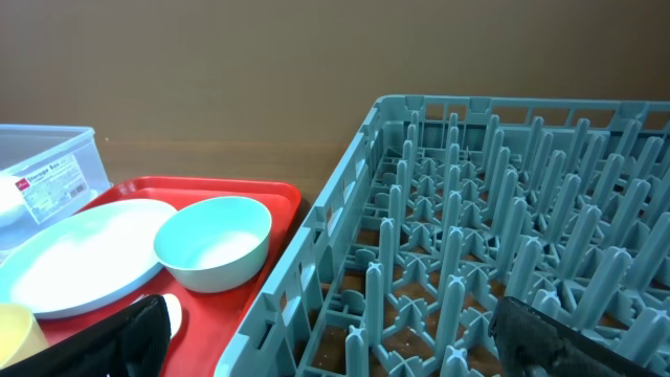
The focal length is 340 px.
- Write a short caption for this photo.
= Dishes on a tray beside a dish rack
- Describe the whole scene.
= A large blue-grey dish rack with rows of upright pegs fills the right side, and no dishes can be seen standing in it. On the left, a red tray holds a pale plate, a light teal bowl and a yellow item that is partly out of view, with a clear plastic storage box behind them. Dark gripper fingers show at the bottom edge, and the background is a plain brown surface.
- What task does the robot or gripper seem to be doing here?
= It seems to be moving dishes between the red tray and the dish rack.
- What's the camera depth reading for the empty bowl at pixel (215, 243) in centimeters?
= 39.3
